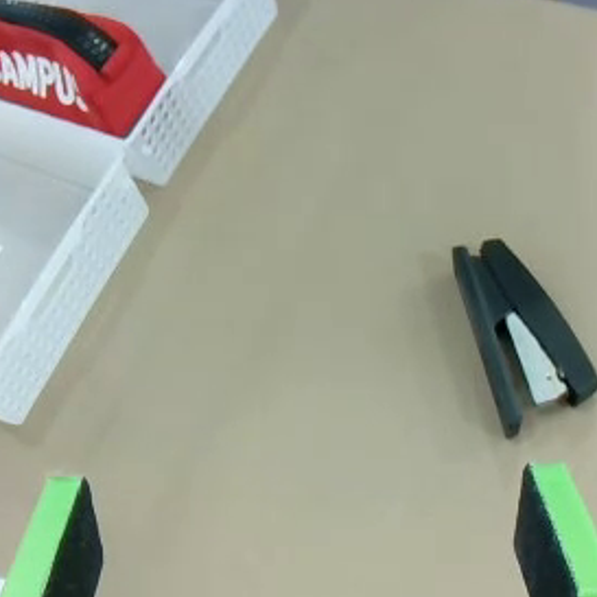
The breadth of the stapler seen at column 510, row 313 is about 5.4 cm.
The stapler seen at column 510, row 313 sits 46.5 cm from the camera.
